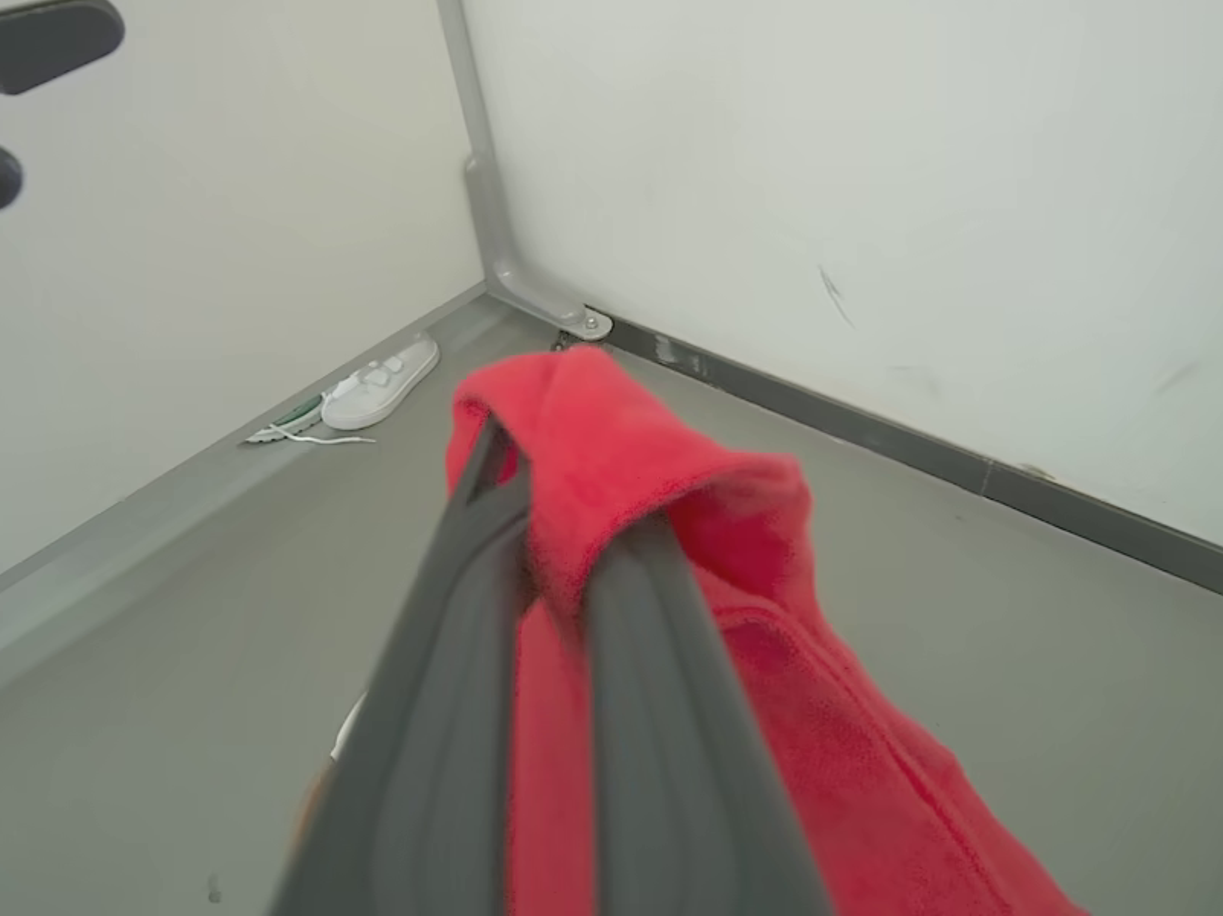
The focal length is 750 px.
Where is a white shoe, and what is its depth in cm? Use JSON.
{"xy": [369, 392], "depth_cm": 90.5}
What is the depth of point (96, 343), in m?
0.683
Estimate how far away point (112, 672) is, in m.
0.698
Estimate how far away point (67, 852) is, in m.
0.571
